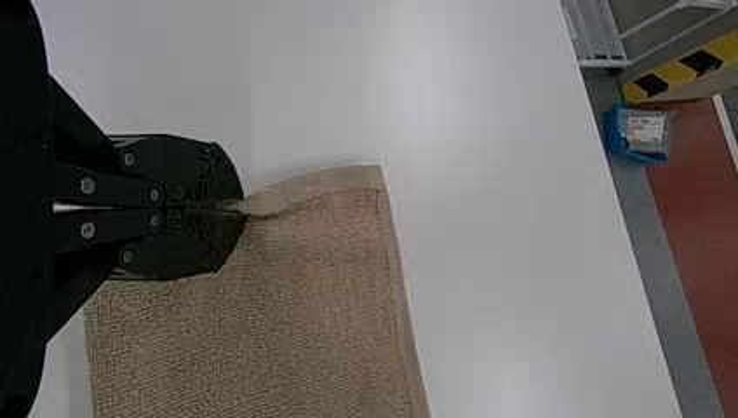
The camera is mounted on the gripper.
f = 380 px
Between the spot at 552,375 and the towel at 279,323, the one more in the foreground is the towel at 279,323.
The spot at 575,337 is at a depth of 29.6cm.
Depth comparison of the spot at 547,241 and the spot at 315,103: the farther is the spot at 547,241.
